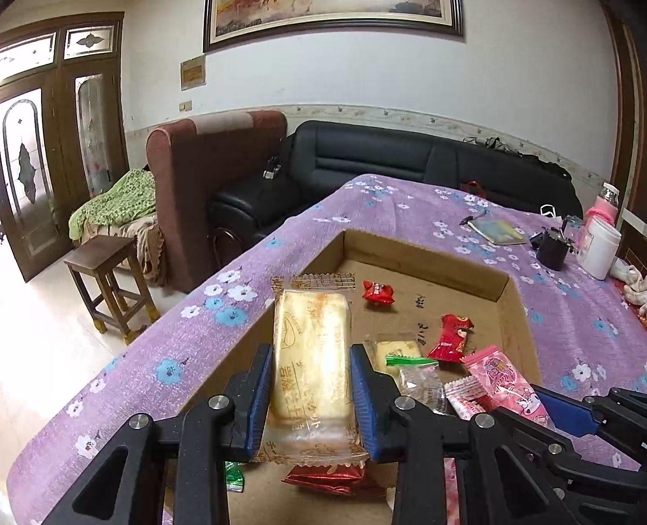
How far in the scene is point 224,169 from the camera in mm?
1277

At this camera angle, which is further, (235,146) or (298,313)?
(235,146)

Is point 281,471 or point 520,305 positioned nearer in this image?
point 281,471

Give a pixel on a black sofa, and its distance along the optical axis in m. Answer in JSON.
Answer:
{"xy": [402, 161], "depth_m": 1.370}

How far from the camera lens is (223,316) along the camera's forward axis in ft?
0.725

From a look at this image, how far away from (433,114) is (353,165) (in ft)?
2.077

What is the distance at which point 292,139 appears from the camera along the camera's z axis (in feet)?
5.143

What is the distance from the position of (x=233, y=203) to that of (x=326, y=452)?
1.251 metres

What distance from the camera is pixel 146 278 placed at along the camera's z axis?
1.353 m

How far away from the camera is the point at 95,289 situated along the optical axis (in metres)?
1.302

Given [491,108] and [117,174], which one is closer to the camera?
[491,108]

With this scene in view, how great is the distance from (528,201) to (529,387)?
1.558 m

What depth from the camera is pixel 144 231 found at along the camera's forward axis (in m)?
1.223

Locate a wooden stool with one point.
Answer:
(108, 280)

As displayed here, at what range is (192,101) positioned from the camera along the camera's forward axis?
1872mm

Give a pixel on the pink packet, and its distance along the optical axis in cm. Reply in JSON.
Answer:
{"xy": [505, 384], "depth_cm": 11.3}

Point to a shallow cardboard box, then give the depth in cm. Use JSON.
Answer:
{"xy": [424, 256], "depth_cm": 28.5}

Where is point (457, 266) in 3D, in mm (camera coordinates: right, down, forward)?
(148, 3, 272)

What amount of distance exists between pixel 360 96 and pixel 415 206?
136.0 centimetres

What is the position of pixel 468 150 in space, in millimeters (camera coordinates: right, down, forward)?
(815, -637, 1265)

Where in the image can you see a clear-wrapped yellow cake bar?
(311, 355)

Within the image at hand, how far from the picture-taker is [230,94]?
5.738 feet
